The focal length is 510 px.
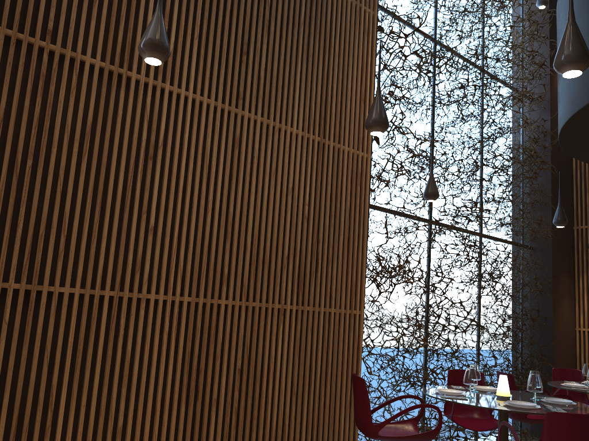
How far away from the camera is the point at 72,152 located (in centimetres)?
416

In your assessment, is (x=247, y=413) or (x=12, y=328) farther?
(x=247, y=413)

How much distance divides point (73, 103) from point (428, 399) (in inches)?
237

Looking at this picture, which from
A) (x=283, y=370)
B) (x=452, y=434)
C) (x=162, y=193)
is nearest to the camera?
(x=162, y=193)

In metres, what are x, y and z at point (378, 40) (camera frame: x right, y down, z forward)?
(1.21, -2.78, 7.32)

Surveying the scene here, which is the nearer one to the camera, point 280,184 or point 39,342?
point 39,342

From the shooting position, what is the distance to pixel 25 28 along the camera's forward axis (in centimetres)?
398

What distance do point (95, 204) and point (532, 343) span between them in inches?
290

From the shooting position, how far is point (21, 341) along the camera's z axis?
3826mm

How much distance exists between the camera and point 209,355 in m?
4.74

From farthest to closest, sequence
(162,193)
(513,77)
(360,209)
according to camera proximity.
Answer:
1. (513,77)
2. (360,209)
3. (162,193)

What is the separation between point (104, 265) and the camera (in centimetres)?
425

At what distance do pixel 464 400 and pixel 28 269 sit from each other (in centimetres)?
408

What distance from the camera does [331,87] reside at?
6066 millimetres

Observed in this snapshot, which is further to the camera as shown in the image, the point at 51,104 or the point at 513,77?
the point at 513,77

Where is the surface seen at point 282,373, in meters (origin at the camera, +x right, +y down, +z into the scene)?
(-0.12, 1.43, 5.24)

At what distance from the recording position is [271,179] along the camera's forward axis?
5.35 m

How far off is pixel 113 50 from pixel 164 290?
215cm

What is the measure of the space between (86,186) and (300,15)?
10.5ft

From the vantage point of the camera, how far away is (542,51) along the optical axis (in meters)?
9.90

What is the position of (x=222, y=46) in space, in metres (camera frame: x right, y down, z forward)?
(-0.73, -1.90, 5.15)

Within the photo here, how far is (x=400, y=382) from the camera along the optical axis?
21.4 feet

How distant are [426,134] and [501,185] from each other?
1.82 m
